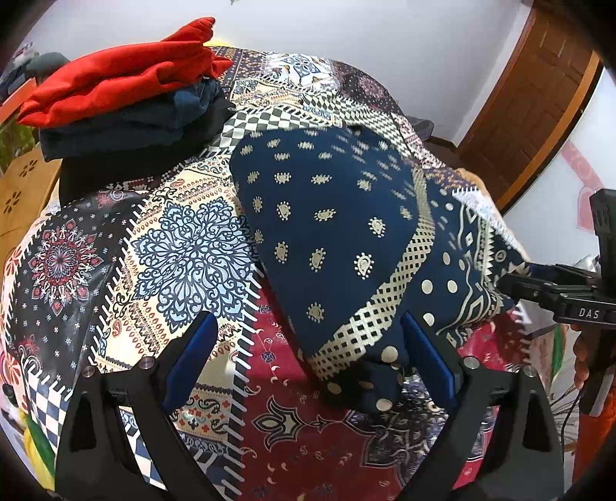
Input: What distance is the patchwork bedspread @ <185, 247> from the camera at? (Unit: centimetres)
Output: Close to 17.9 centimetres.
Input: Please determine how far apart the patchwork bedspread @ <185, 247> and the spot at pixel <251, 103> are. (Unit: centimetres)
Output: The distance is about 28.1 centimetres.
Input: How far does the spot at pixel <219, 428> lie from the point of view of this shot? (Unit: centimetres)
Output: Somewhere near 10.2 centimetres.
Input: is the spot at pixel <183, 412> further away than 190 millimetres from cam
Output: no
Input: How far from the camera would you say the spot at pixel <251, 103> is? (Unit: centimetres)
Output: 32.8 centimetres from the camera.
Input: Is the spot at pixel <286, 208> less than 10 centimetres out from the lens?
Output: no
